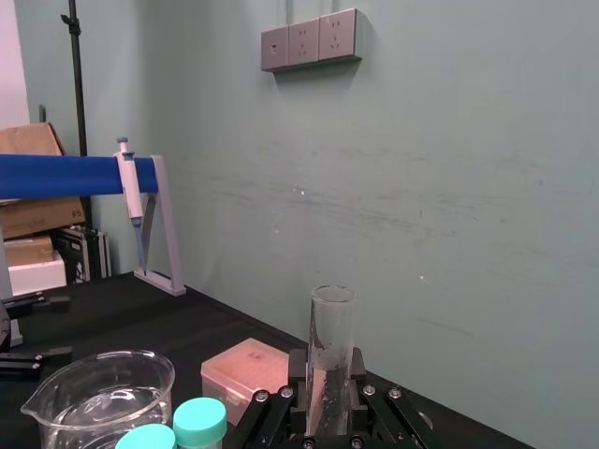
Query: Determine whether the point at (260,300) is positioned farther from the camera than the point at (334,398).
1: Yes
2: No
Result: 1: Yes
Query: What's the z-distance of the point at (250,199) from the camera?
1: 65.2 in
2: 40.8 in
Result: 2: 40.8 in
Query: Which is nearer to us in this shot, the point at (540,86) or the point at (299,309)?
1: the point at (299,309)
2: the point at (540,86)
Result: 2: the point at (540,86)
Query: Say whether the point at (507,422) is located less than 49 in from the camera that shot this.
1: No
2: Yes
Result: 2: Yes
Query: At what distance from the camera does the point at (53,239) appear?
1: 98.7 in
2: 68.5 in
Result: 2: 68.5 in
Query: For the log: distance between the point at (299,309) and the point at (540,86)?
1: 27.8 in
2: 42.7 in
Result: 1: 27.8 in
